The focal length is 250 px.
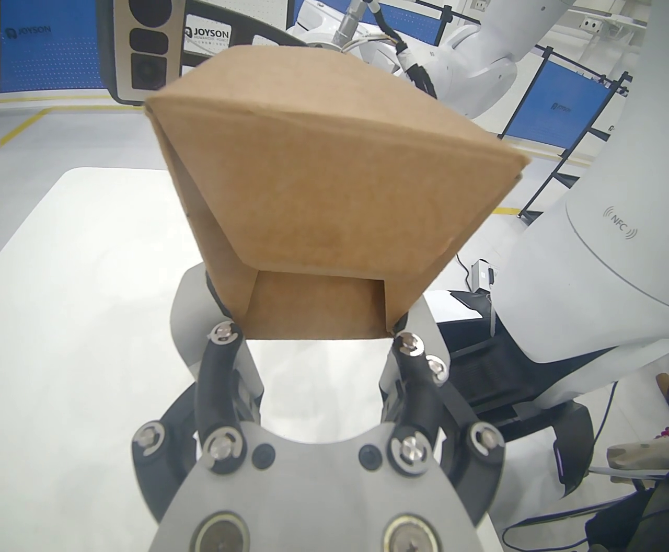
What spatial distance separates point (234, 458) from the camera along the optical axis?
0.177 feet

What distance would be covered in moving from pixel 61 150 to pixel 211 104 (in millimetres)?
2587

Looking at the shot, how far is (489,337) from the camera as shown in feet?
2.377

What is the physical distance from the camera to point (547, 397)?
486mm

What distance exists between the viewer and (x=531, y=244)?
0.335m

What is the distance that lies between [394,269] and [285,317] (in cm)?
5.3

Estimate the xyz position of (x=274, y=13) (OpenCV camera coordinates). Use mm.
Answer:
(-387, -2269, 1967)

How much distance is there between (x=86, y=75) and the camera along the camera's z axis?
204.3 centimetres

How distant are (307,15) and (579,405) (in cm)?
99.4

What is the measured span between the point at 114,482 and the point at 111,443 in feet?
0.116

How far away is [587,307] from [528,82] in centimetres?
427.8

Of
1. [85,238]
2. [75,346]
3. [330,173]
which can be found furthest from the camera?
[85,238]

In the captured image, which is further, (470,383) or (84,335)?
(470,383)

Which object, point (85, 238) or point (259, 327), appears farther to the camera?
point (85, 238)

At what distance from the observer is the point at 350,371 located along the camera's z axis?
1.046ft

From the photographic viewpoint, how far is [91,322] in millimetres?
295

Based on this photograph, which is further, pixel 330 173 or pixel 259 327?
pixel 259 327

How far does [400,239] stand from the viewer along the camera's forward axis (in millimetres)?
69

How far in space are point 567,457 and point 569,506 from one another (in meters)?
0.227

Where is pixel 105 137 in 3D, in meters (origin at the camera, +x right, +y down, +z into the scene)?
(-1.674, -1.119, 1.833)

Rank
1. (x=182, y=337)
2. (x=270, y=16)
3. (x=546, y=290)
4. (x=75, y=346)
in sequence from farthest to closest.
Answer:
1. (x=270, y=16)
2. (x=546, y=290)
3. (x=75, y=346)
4. (x=182, y=337)

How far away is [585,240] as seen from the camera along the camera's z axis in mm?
257

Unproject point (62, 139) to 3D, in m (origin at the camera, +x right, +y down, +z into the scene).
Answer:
(-1.968, -1.082, 1.732)
